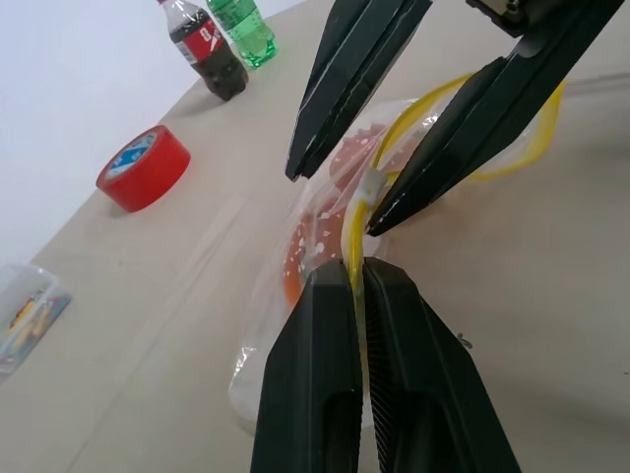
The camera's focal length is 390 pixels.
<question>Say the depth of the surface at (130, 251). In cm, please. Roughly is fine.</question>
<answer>39</answer>
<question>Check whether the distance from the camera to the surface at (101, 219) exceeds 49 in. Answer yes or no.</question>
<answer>No.</answer>
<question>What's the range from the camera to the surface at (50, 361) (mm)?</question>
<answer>332</answer>
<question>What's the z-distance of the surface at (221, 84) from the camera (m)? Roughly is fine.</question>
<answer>0.53</answer>
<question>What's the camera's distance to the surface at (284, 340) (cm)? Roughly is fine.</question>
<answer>7</answer>
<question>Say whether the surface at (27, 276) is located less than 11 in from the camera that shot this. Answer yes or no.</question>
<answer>No.</answer>
